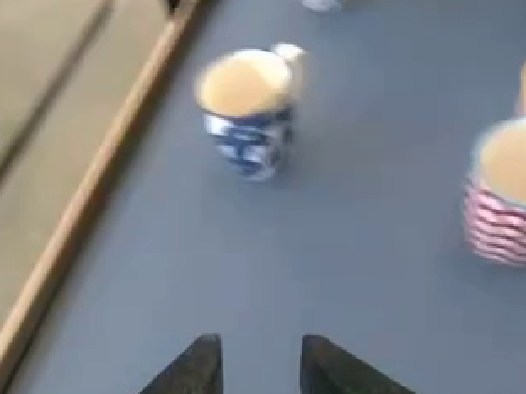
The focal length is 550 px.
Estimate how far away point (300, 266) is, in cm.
51.3
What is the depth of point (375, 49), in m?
0.614
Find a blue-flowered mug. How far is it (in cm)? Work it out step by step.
Location: (250, 83)
Edge pixels: (236, 171), (253, 49)
Size in the image = sqrt((253 - 236)^2 + (171 - 49)^2) = 123 px
Real size ≈ 11.4 cm
Depth = focal length * real size / size in the image = 550 * 11.4 / 123 = 51.0 cm
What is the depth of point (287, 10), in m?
0.679
